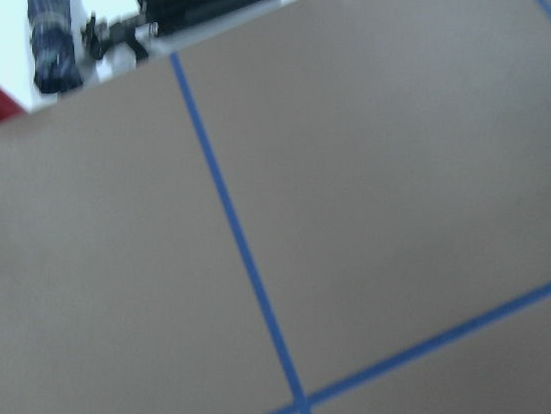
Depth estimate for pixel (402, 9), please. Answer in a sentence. The camera is 524 millimeters from pixel (402, 9).
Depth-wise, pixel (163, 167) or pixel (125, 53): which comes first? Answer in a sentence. Pretty sure it's pixel (163, 167).
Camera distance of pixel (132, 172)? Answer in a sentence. That's 501 millimeters.
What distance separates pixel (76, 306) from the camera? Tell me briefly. Looks like 461 millimeters.
